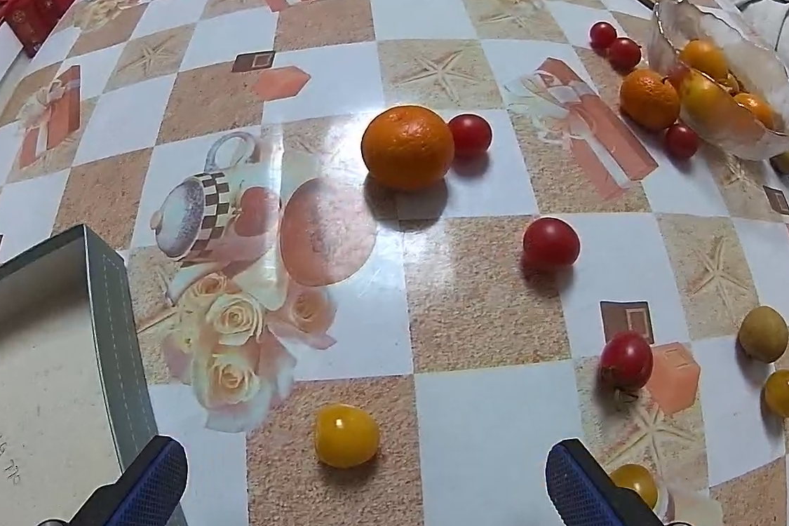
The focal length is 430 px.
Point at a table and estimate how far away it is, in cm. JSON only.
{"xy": [487, 472], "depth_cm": 14.4}
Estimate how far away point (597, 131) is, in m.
0.19
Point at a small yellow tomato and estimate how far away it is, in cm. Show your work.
Pixel: (346, 435)
Edges: (313, 436), (380, 436)
Apparent span = 380 - 313 = 67 px
True span ≈ 2.2 cm
Distance from the camera = focal length * true span / apparent span = 430 * 2.2 / 67 = 14.1 cm
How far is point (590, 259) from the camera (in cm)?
16.8
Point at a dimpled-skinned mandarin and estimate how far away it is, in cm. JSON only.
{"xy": [407, 147], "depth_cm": 15.9}
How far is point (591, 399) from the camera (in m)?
0.15
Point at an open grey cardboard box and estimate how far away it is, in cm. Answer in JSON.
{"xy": [10, 398], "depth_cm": 15.5}
